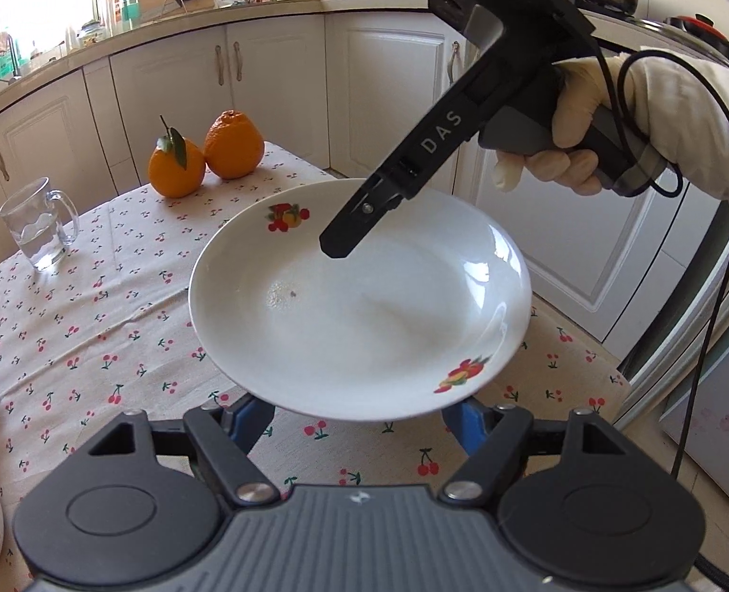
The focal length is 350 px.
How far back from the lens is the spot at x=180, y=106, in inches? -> 35.3
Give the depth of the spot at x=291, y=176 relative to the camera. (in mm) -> 434
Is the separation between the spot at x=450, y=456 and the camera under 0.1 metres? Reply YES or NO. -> NO
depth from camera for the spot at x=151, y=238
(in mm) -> 340
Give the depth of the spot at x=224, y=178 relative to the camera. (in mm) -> 431
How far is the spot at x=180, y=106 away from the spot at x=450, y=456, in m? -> 1.177
